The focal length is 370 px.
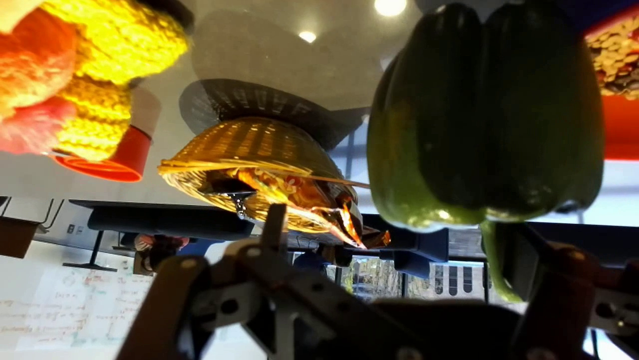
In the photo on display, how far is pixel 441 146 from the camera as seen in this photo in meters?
0.12

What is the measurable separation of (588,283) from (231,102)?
0.936 ft

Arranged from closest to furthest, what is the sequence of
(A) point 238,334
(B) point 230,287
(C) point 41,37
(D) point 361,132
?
(B) point 230,287
(C) point 41,37
(D) point 361,132
(A) point 238,334

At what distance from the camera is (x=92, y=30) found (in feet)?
0.72

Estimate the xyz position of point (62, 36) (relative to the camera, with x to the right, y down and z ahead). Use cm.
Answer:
(-13.9, -7.7, 19.8)

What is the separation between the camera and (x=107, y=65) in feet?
0.81

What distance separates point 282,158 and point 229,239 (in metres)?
2.05

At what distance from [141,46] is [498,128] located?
19.2cm

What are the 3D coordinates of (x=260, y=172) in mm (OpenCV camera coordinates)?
(-52, -7, 321)

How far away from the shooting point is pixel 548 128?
0.12 m

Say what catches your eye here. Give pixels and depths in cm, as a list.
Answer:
- dark green pepper (484, 114): 12.2 cm

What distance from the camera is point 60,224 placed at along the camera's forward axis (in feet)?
13.25

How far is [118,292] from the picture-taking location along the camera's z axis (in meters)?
4.38

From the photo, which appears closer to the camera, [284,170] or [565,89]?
[565,89]

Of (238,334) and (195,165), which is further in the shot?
(238,334)

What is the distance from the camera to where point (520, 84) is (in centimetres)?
11.8

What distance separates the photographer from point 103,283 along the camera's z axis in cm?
426.9

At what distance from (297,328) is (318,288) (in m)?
0.01
